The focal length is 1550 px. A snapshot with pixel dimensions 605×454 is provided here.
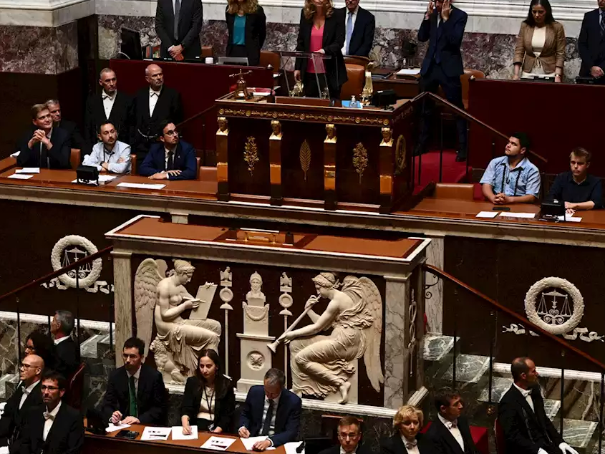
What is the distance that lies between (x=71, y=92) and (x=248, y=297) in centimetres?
518

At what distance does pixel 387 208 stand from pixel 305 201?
2.41 feet

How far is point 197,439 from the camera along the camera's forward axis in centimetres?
1088

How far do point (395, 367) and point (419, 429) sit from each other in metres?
1.07

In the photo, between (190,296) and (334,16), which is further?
(334,16)

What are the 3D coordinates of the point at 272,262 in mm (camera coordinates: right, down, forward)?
(-225, 265, 11601)

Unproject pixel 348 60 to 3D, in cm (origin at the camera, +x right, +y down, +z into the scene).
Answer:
(44, -158, 1476)

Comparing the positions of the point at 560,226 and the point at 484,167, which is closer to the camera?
the point at 560,226

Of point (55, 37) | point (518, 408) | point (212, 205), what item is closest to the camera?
point (518, 408)

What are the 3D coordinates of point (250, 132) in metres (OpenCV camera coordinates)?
(-0.44, -0.80, 13.05)

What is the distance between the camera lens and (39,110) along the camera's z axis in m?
14.2

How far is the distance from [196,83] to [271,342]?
164 inches

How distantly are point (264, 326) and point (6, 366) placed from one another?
10.4 ft

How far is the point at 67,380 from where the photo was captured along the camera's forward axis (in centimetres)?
1208

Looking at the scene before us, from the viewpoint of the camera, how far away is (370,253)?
1141cm

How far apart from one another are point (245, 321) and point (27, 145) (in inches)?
143

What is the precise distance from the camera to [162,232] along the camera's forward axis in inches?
473

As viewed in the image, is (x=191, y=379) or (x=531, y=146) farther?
(x=531, y=146)

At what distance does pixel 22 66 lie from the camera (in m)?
15.7

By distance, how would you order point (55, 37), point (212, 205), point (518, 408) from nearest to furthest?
point (518, 408), point (212, 205), point (55, 37)

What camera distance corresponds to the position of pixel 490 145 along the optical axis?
14.3 meters

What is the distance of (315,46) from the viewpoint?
47.8ft

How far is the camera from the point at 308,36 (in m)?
14.6
